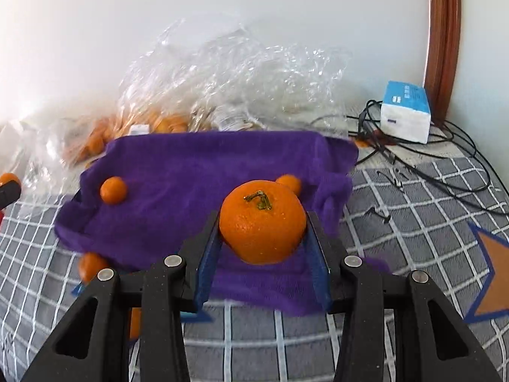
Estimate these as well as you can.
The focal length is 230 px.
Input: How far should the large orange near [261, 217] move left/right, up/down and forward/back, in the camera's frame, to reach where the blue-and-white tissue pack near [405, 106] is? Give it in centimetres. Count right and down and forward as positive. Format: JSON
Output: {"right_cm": 22.4, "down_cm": -10.6, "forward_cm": 21.2}
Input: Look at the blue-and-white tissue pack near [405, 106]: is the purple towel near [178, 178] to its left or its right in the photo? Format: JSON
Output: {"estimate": "left"}
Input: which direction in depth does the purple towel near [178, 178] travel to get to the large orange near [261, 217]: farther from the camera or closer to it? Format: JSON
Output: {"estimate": "closer"}
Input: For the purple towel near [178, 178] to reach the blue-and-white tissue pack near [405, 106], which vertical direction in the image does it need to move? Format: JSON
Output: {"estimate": "up"}
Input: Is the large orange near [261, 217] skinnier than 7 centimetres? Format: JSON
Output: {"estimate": true}
